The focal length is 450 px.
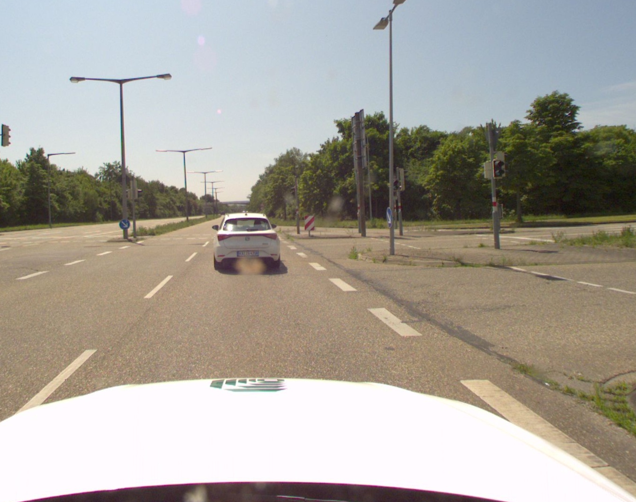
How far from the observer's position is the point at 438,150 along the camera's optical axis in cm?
4367

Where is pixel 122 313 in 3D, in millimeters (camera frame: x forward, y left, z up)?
(6564, 2964, -945)

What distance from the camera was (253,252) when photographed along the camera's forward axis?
10.8 m

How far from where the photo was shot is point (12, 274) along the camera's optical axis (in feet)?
34.4

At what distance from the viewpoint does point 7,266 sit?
1218 centimetres

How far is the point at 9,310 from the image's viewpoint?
6537 mm

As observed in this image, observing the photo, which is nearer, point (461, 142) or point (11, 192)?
point (461, 142)

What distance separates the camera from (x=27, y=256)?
15061 millimetres

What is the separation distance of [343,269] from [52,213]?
59.4 meters

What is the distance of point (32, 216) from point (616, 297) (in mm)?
60634

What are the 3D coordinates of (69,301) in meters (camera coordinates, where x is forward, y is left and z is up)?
(7.42, 4.34, -0.89)

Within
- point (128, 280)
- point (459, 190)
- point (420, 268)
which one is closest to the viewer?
point (128, 280)

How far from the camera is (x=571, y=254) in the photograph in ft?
46.7

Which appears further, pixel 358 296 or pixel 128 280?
pixel 128 280

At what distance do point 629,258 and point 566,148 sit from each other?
1251 inches

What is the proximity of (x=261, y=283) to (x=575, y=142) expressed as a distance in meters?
39.9

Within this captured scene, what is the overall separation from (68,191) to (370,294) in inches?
2858

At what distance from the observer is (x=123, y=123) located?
23238mm

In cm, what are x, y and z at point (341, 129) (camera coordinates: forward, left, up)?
(5026, -222, 1322)

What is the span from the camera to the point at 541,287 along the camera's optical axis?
8.93m

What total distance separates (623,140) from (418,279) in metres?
44.1

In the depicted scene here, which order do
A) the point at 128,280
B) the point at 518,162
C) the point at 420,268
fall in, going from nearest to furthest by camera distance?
the point at 128,280 < the point at 420,268 < the point at 518,162
